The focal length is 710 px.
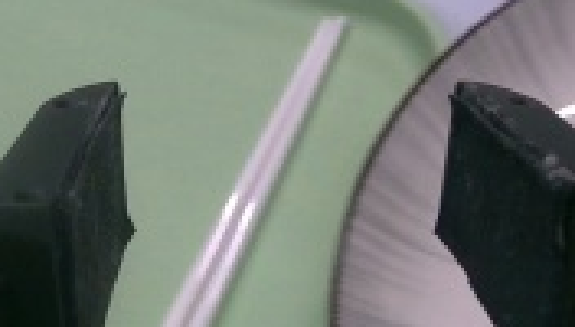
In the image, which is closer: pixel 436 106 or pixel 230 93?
pixel 436 106

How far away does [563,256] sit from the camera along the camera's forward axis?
0.081 m

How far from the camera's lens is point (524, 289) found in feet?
0.293

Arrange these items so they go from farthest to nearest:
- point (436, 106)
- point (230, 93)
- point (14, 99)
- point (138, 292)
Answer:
point (14, 99), point (230, 93), point (138, 292), point (436, 106)

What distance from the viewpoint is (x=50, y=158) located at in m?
0.081

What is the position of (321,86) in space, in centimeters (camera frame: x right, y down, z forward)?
(1.0, -2.2, 20.9)

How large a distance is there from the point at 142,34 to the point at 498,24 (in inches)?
4.75

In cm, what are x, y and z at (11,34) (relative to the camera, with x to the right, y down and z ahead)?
(-10.3, -4.8, 25.9)

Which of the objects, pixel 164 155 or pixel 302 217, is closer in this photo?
pixel 302 217

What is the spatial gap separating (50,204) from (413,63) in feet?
0.486

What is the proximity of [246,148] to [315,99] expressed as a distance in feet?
0.080

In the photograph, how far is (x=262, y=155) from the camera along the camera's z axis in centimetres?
20.3

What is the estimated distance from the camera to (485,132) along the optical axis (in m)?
0.099

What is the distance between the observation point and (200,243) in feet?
0.641

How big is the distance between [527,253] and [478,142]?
0.019 meters

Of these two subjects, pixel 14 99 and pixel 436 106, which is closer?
pixel 436 106

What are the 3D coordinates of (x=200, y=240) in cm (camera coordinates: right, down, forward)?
(-2.4, 2.1, 19.6)

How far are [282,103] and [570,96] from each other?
77 millimetres

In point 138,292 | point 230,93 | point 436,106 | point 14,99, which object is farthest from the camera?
point 14,99

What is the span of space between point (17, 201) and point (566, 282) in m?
0.060

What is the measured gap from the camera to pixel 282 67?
0.217 metres

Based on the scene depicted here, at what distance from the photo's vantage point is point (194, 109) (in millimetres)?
218

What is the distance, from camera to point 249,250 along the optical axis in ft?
0.623
